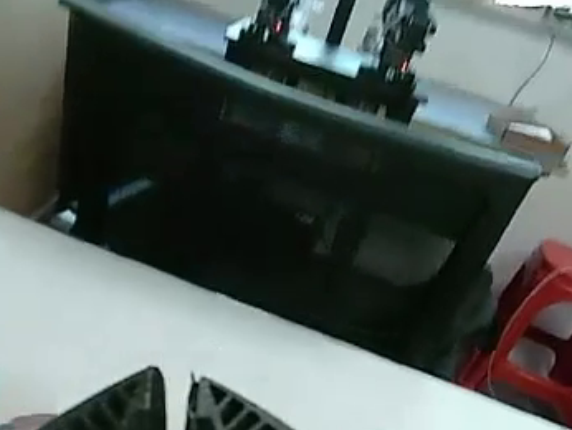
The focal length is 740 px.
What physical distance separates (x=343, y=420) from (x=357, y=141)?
29.8 centimetres

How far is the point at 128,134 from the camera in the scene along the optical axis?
770 millimetres

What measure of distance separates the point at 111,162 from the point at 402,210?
0.312m

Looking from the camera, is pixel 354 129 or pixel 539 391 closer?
pixel 354 129

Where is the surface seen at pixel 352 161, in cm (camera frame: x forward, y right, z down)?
(74.5, 6.5, -5.2)

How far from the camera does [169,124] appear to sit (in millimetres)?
744

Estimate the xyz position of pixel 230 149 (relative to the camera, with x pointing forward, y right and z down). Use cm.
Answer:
(75.2, -5.6, -6.5)

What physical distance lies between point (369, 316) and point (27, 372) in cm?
45.6

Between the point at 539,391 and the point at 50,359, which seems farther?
the point at 539,391

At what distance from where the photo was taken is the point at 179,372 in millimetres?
513

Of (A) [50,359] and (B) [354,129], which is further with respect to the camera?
(B) [354,129]

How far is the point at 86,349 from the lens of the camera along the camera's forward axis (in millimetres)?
499

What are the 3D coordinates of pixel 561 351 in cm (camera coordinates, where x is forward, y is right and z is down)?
(212.4, 75.1, 37.8)

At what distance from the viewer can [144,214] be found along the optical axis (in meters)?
0.811

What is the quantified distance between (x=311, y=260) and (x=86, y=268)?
0.940 feet

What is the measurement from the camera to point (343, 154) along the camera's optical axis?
742 millimetres

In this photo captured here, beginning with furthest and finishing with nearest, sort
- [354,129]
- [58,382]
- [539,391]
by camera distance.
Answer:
[539,391], [354,129], [58,382]

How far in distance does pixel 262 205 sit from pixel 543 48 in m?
1.721

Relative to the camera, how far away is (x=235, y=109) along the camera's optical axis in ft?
2.358

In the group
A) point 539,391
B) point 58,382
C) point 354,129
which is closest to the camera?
point 58,382

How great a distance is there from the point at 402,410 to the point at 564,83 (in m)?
1.934

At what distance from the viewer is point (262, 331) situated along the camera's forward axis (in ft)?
1.947

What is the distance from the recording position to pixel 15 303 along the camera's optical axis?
51.8 cm
